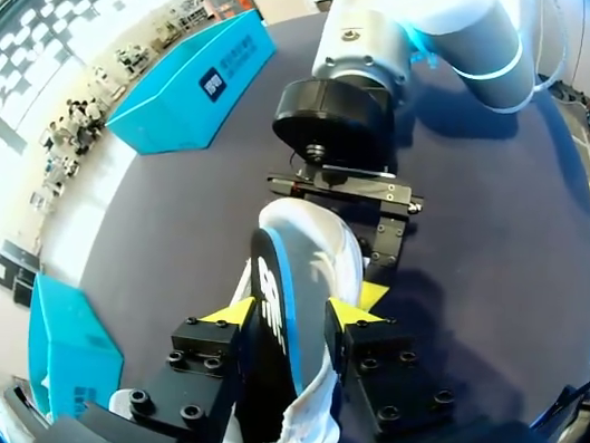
The z-distance from the camera to pixel (415, 265) is 8 inches.
Between pixel (205, 321) and pixel (403, 266), the more distant from the lens is pixel (403, 266).
The front-to-back separation from pixel (403, 342) back to pixel (461, 238) is 5 inches.
